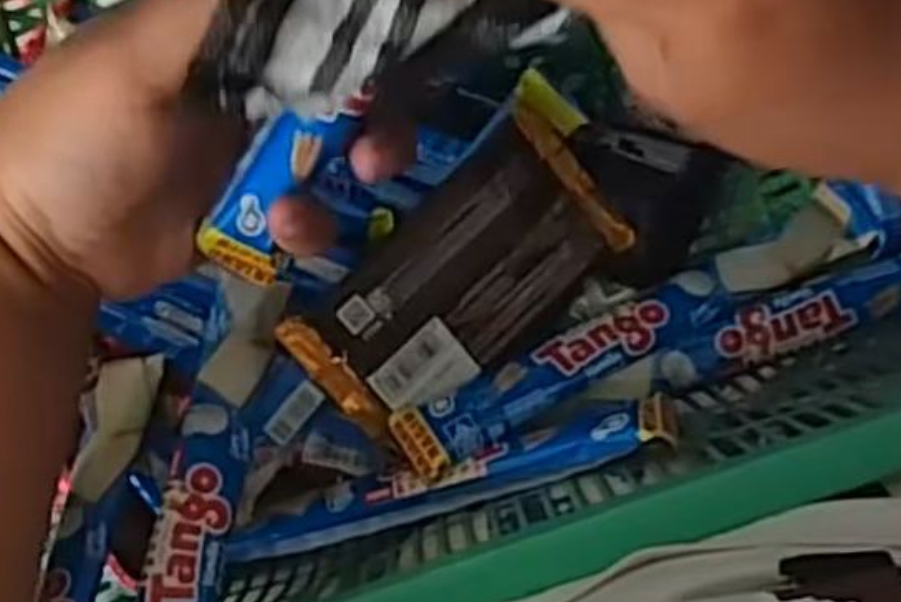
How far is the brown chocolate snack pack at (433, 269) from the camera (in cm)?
39.3
